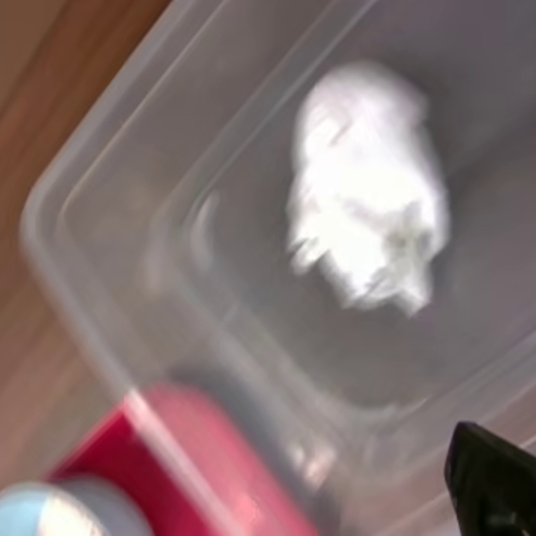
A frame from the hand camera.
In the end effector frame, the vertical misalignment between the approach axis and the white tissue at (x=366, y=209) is 0.2in up.
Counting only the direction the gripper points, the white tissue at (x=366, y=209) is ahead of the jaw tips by 5.3in.
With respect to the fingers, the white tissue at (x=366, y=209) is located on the right.
